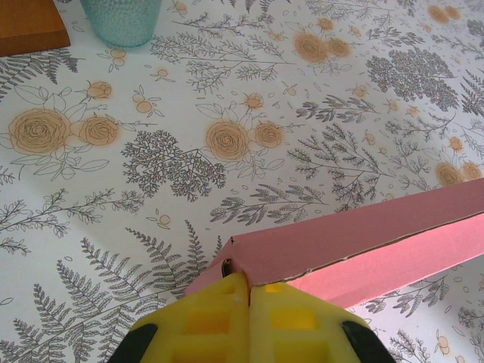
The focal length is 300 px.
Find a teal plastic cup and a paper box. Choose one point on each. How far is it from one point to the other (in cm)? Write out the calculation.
Teal plastic cup: pixel (123, 23), depth ≈ 23.8 cm
Paper box: pixel (349, 257), depth ≈ 9.9 cm
Offset in the image plane ≈ 20.5 cm
Depth offset = 23.8 − 9.9 = 13.9 cm
Total distance = √(offset in the image plane² + depth offset²) = √(20.5² + 13.9²) = 24.8 cm
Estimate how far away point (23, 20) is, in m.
0.233
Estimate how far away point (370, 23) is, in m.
0.404
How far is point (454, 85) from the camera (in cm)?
40.8
